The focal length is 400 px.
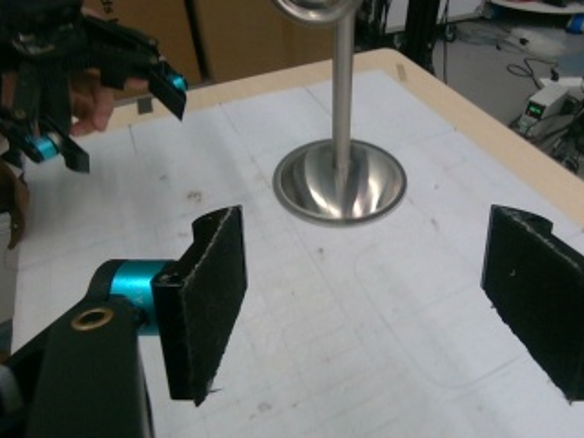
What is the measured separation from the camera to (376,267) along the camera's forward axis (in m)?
0.353

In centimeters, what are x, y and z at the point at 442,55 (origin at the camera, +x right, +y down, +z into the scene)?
(84.4, -91.4, 214.8)

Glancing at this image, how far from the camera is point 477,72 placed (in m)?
2.018

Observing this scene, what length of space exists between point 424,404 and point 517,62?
2352 mm

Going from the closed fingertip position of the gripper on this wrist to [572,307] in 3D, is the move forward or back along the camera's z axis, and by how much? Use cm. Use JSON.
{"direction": "back", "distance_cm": 4.4}

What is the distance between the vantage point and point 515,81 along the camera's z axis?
1.935m

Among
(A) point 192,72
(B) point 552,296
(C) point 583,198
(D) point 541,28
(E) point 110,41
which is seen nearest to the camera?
(B) point 552,296

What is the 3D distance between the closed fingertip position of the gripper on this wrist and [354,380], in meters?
0.208

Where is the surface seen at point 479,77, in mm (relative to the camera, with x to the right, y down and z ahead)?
(971, -734, 1976)

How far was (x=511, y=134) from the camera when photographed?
20.39 inches

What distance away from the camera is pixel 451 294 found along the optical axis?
1.077ft

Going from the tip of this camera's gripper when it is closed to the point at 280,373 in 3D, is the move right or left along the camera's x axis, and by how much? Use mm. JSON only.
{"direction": "left", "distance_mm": 26}

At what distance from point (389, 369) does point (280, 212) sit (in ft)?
0.625

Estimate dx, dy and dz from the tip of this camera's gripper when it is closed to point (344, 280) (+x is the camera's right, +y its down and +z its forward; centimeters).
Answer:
(2.8, 4.7, 23.5)

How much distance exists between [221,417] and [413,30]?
4.433 feet

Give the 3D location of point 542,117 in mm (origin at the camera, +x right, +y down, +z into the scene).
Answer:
(992, -401, 1482)

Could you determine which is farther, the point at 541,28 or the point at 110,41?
the point at 541,28

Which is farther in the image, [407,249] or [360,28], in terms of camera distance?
[360,28]

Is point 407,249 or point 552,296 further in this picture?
point 407,249

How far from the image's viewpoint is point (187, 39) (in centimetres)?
183.1

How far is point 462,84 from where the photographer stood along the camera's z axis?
1936 millimetres

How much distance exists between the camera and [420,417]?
26.3 cm

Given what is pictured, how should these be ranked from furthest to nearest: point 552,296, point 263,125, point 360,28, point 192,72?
point 360,28 → point 192,72 → point 263,125 → point 552,296

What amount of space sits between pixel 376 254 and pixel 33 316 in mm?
296

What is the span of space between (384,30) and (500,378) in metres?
2.107

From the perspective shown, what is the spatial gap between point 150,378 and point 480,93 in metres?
2.017

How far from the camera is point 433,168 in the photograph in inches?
17.54
